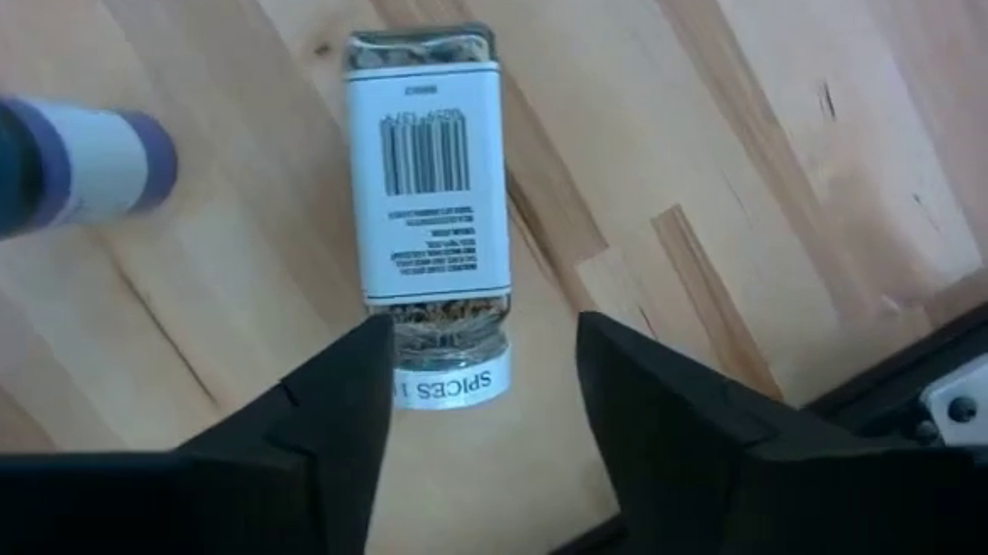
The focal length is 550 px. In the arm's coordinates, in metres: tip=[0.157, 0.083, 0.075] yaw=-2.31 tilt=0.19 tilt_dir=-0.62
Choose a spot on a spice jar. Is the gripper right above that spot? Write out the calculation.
Spice jar: pixel (427, 235)
Where the gripper would land: (488, 286)
Gap right in the image ≈ -0.017 m
Gap up in the image ≈ 0.014 m
Image right, in the arm's axes = (cos(yaw), sin(yaw)) = (cos(-2.31), sin(-2.31)) = (-0.674, -0.739)
Image up, in the arm's axes = (-sin(yaw), cos(yaw)) = (0.739, -0.674)
Move = gap right × image right + gap up × image up = -0.017 × (-0.674, -0.739) + 0.014 × (0.739, -0.674) = (0.022, 0.003) m
Target = tip + move = (0.157, 0.083) + (0.022, 0.003) = (0.179, 0.086) m
Length of the move = √(0.022² + 0.003²) = 0.022 m
Lined up (within 0.02 m)? 0.022 ≥ 0.02, so no
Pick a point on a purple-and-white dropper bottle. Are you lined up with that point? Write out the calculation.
Purple-and-white dropper bottle: pixel (36, 164)
Where the gripper would land: (488, 286)
Gap right in the image ≈ -0.102 m
Gap up in the image ≈ 0.034 m
Image right, in the arm's axes = (cos(yaw), sin(yaw)) = (cos(-2.31), sin(-2.31)) = (-0.674, -0.739)
Image up, in the arm's axes = (-sin(yaw), cos(yaw)) = (0.739, -0.674)
Move = gap right × image right + gap up × image up = -0.102 × (-0.674, -0.739) + 0.034 × (0.739, -0.674) = (0.094, 0.052) m
Target = tip + move = (0.157, 0.083) + (0.094, 0.052) = (0.251, 0.135) m
Length of the move = √(0.094² + 0.052²) = 0.107 m
Lined up (within 0.02 m)? 0.107 ≥ 0.02, so no
